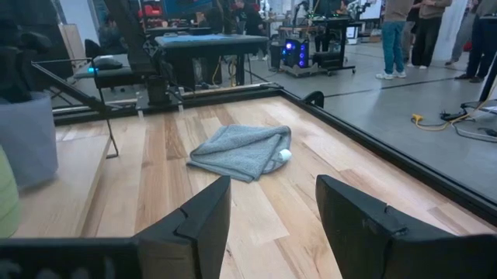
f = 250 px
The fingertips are 0.17 m off the table.
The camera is 0.24 m above the table.
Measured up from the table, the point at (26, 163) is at 0.09 m.
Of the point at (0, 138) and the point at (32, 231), the point at (32, 231) is lower.
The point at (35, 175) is 0.07 m above the table.
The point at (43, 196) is 0.05 m above the table.
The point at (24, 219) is 0.05 m above the table.
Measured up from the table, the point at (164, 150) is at 0.00 m.
